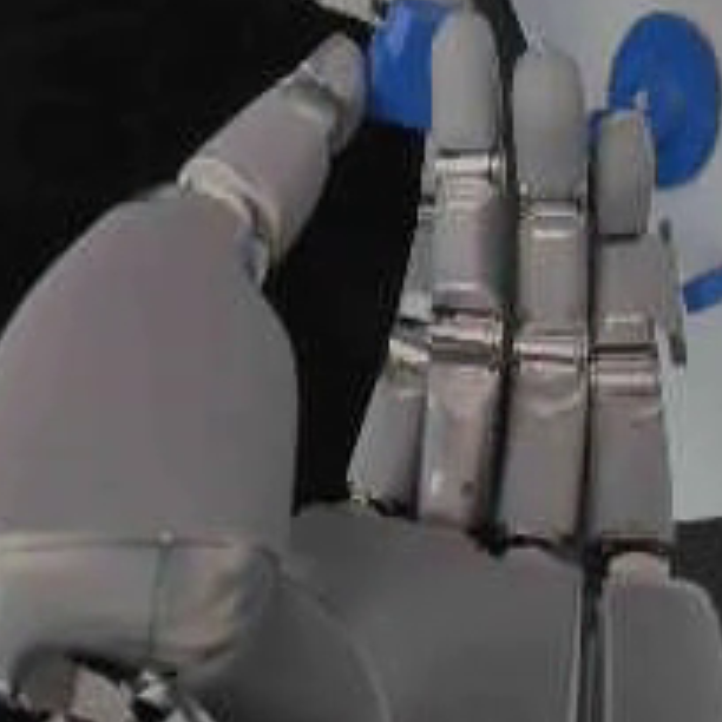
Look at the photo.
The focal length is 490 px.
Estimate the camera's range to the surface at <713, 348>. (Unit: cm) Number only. 17.1
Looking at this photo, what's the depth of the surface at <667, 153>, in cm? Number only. 16.2
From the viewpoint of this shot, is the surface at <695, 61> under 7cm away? Nope
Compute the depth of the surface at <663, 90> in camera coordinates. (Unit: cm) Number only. 15.3
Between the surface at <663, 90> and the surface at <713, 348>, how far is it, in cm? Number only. 8.7
